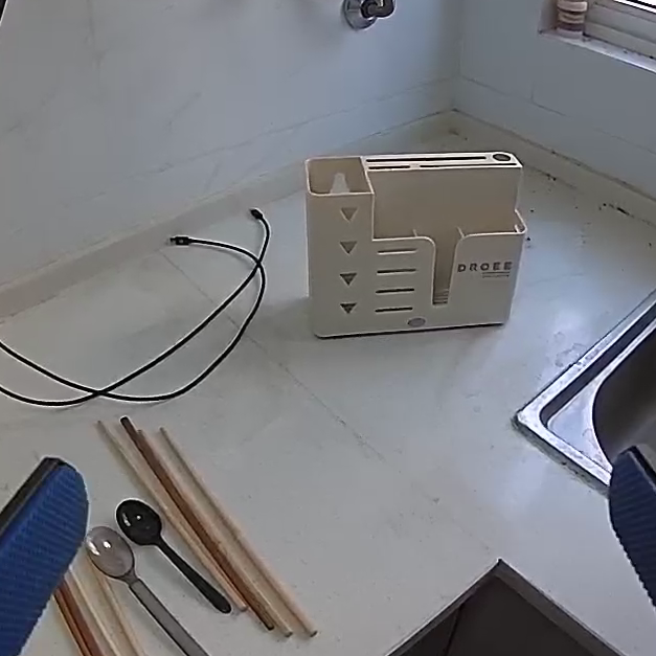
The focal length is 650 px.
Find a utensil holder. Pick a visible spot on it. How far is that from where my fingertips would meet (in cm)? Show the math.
Where the fingertips would meet: pixel (350, 453), depth ≈ 13.1 cm
Utensil holder: pixel (413, 245), depth ≈ 60.3 cm
Ahead = object depth - fingertip depth = 60.3 - 13.1 = 47.2 cm
Right of the fingertips ≈ 5.9 cm
Down from the fingertips ≈ -7.3 cm
Distance = √(ahead² + right² + down²) = √(47.2² + 5.9² + (-7.3)²) = 48.1 cm
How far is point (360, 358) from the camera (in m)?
0.642
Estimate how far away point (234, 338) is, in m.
0.665
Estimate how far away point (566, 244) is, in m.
0.808
